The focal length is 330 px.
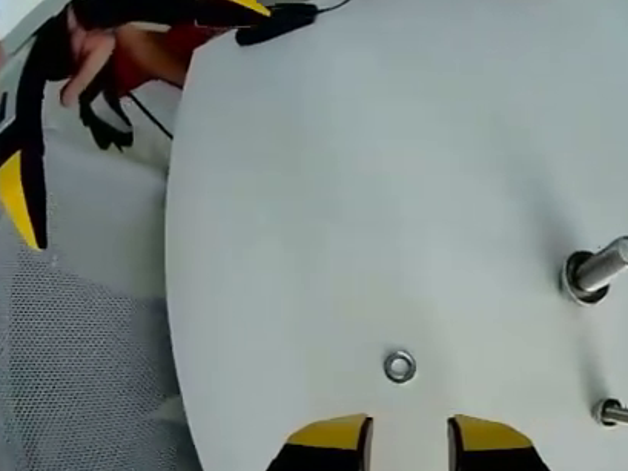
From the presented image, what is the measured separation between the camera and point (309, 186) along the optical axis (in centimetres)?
25.4

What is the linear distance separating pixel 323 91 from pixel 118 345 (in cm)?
29.6

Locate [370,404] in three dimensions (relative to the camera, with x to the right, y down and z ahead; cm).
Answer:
(3.1, 10.3, 17.9)

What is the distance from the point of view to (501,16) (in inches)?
11.70

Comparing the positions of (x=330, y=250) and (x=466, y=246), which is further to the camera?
(x=330, y=250)

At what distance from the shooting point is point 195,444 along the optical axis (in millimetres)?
205

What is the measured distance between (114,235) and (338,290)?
0.236 meters

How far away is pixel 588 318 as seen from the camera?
0.498 ft

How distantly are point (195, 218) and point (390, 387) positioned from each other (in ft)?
0.700

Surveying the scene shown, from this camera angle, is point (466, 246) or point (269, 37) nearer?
point (466, 246)

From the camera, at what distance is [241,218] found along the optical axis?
0.864 ft

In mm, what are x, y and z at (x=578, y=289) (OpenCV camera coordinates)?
(159, 29, 149)

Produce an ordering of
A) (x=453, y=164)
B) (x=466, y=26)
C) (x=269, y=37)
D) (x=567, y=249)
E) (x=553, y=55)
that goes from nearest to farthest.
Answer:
(x=567, y=249)
(x=453, y=164)
(x=553, y=55)
(x=466, y=26)
(x=269, y=37)

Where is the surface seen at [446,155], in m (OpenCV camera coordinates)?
(0.098, -0.064, 0.230)

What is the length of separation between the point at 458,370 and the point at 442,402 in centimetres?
2.2

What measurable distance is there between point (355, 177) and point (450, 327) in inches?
5.13

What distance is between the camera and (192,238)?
27.4 cm

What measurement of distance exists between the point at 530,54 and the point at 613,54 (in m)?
0.145

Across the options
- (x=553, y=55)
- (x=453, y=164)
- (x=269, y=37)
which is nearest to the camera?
(x=453, y=164)

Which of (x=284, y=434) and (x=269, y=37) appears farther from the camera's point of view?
(x=269, y=37)

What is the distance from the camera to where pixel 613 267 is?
11.3 centimetres

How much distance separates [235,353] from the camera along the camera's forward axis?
0.220m

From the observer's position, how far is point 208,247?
10.38 inches
